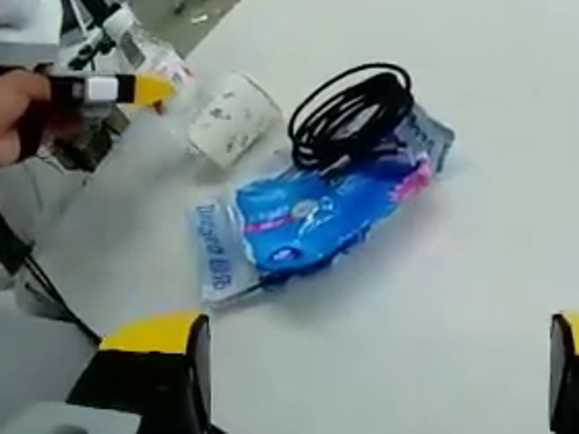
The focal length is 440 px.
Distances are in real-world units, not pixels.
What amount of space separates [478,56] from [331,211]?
0.655 ft

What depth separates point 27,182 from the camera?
1492 mm

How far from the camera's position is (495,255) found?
22.8 centimetres

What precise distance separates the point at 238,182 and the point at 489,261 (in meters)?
0.241

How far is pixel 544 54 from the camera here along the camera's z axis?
0.948 feet

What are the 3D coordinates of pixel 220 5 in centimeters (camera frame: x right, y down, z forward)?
(-67.2, -183.5, 352.7)

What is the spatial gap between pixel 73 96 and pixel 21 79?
50 mm

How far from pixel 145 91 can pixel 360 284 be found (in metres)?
0.259

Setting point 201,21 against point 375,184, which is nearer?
point 375,184

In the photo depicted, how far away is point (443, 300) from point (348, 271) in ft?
0.225

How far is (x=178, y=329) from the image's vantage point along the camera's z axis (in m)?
0.106

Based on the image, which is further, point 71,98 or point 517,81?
point 71,98

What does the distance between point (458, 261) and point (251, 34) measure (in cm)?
52.5

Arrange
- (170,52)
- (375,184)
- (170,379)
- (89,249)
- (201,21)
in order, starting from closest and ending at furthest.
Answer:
(170,379) → (375,184) → (170,52) → (89,249) → (201,21)

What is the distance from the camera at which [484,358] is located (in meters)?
0.200

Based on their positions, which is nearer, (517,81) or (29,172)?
(517,81)

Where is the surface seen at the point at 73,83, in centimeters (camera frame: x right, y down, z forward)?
(-18.9, -10.2, 33.0)

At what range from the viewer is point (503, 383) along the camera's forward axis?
0.187 m

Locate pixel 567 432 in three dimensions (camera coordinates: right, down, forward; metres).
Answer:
(0.054, 0.050, 0.071)

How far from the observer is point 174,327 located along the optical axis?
107 millimetres

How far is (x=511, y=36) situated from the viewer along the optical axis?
1.060ft

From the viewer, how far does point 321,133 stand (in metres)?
0.347

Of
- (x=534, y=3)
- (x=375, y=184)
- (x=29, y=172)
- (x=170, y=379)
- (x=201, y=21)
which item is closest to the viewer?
(x=170, y=379)
